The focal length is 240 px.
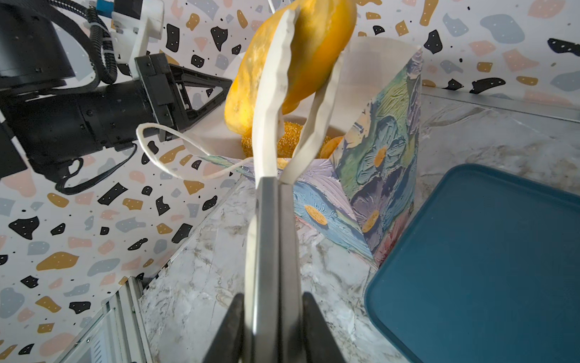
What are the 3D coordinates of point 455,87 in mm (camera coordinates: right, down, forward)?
(328, -176, 494)

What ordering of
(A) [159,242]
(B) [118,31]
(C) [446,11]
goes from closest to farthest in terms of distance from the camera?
1. (B) [118,31]
2. (C) [446,11]
3. (A) [159,242]

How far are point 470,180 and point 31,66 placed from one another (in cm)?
52.5

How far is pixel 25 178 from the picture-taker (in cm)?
38.2

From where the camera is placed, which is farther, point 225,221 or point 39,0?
point 225,221

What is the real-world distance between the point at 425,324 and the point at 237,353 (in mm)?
324

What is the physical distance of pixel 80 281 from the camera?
504mm

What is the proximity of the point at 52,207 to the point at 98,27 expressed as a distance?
1.244 feet

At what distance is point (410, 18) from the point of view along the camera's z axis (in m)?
0.447

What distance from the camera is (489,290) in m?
0.307

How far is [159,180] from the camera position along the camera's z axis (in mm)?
531

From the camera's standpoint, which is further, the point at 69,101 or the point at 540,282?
the point at 540,282

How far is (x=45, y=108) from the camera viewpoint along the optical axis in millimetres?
192

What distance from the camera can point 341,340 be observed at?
34.3 cm

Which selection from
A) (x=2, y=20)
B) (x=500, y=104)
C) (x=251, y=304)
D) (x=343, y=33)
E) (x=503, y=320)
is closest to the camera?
(x=251, y=304)

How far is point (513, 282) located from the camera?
0.993ft

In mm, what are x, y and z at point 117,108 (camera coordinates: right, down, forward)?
(-167, -66, 217)

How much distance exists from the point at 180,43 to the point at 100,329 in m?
0.608

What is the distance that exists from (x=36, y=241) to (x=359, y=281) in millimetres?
586

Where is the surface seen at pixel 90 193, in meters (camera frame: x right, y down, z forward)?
(-0.400, 0.023, 0.454)

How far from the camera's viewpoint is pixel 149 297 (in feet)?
1.696

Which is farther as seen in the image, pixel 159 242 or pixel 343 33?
pixel 159 242

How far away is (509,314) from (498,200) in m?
0.136
